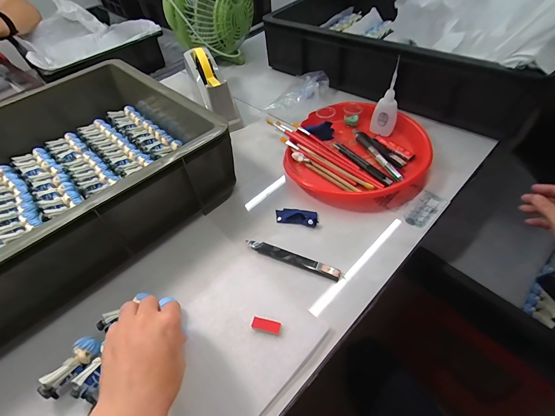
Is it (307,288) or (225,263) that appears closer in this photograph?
(307,288)

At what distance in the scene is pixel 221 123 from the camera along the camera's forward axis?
42.4 cm

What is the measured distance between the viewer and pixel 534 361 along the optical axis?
1.576 ft

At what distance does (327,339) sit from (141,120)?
0.575m

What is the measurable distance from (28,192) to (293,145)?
1.555 feet

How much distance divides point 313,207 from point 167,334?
0.935ft

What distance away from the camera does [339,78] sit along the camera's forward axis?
677 mm

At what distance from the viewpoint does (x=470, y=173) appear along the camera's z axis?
486 millimetres

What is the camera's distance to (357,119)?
1.900ft

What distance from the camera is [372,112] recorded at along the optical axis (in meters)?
0.570

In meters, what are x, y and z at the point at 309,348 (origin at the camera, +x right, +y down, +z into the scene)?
(0.036, 0.157, 0.327)

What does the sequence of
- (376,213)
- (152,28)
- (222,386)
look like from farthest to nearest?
(152,28)
(376,213)
(222,386)

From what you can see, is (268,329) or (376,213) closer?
(268,329)

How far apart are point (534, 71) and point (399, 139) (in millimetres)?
204

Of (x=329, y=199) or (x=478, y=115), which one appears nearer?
(x=329, y=199)

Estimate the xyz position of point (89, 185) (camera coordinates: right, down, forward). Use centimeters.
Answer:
(-32.9, -4.0, 50.9)

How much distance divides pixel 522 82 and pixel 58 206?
773 mm

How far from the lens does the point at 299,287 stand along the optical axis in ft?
1.217

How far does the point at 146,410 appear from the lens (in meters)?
0.215

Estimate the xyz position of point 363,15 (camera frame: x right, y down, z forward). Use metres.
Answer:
(0.260, -0.579, 0.878)

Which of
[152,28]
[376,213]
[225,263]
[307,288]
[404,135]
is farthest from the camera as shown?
[152,28]

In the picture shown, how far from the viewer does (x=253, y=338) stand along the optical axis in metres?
0.340

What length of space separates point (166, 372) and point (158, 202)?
9.56 inches
